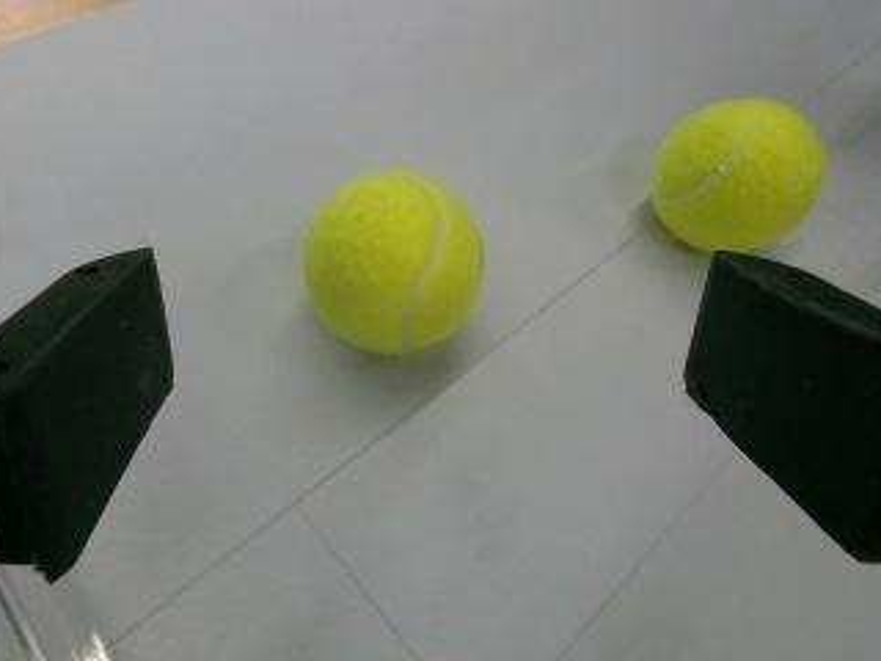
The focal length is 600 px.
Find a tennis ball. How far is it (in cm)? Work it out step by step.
Location: (392, 254)
Edges: (393, 172), (393, 353)
Apparent size = 353 − 172 = 181 px
True size ≈ 6.3 cm
Depth = focal length × true size ÷ apparent size = 600 × 6.3 ÷ 181 = 20.9 cm
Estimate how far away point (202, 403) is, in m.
0.22
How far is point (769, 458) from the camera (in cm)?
7.9
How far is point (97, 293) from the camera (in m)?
0.08
